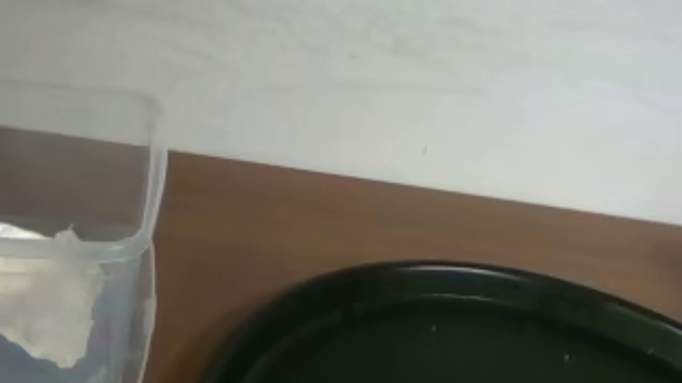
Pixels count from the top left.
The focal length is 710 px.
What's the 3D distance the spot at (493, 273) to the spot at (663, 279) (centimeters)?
Estimated: 18.2 centimeters.
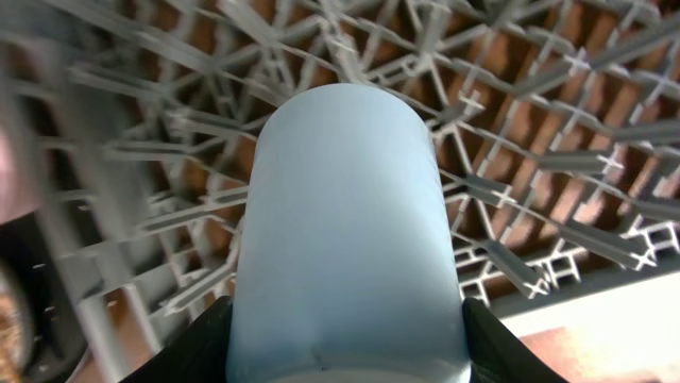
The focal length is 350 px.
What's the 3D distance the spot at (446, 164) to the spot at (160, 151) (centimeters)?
Estimated: 23.7 centimeters.
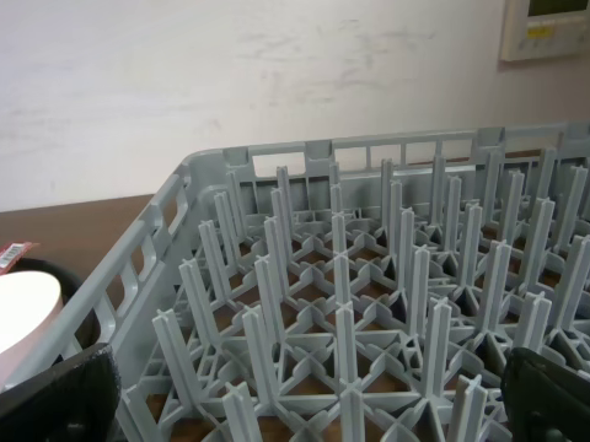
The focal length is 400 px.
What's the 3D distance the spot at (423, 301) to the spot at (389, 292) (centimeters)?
Estimated: 6.9 centimeters.
